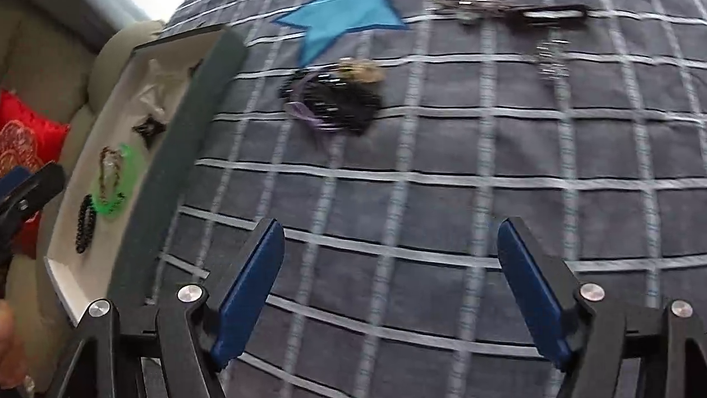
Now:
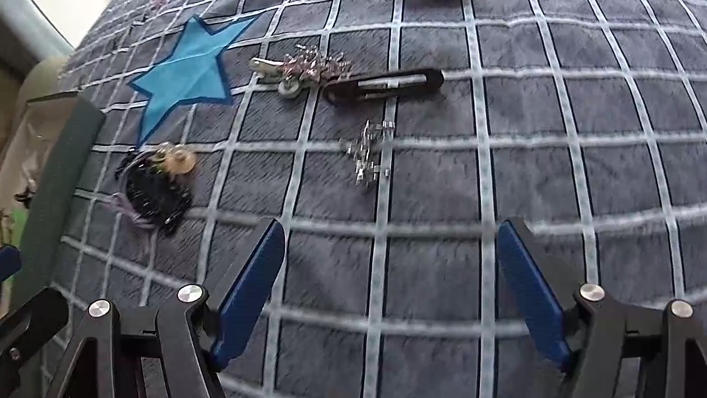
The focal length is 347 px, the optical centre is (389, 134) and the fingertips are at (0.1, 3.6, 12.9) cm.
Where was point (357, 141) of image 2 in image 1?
[536, 54]
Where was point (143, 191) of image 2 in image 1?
[324, 100]
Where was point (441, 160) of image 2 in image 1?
[597, 68]
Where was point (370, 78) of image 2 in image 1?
[537, 10]
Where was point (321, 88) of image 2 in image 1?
[494, 18]
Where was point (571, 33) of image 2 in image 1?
out of view
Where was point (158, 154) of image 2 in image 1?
[342, 66]
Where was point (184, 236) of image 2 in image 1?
[378, 133]
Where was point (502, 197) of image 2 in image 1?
[643, 95]
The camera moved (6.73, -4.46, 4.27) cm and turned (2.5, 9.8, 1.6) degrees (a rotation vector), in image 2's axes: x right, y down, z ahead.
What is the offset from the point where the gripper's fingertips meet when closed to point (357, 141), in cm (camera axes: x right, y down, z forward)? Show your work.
Same point in image 1: (536, 54)
Lens distortion: too large to triangulate
Estimated depth ≈ 16.2 cm
Right of the camera = (x − centre x) × depth / focal length = (357 − 389) × 16.2 / 347 = -1.5 cm
Down from the camera = (y − centre y) × depth / focal length = (141 − 134) × 16.2 / 347 = 0.3 cm
Offset = (right, down, depth) − fingertips = (-1.5, 0.3, 16.2) − (0.1, 3.6, 12.9) = (-1.6, -3.3, 3.3) cm
Would the fingertips close on that exact spot? no
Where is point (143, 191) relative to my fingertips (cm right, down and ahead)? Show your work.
Same point in image 1: (324, 100)
Lens distortion: too large to triangulate
Estimated depth ≈ 16.2 cm
Right of the camera ≈ -14.2 cm
Down from the camera ≈ 3.3 cm
Offset = (right, down, depth) − fingertips = (-14.2, 3.3, 16.2) − (0.1, 3.6, 12.9) = (-14.3, -0.3, 3.3) cm
Would the fingertips close on that exact spot? no
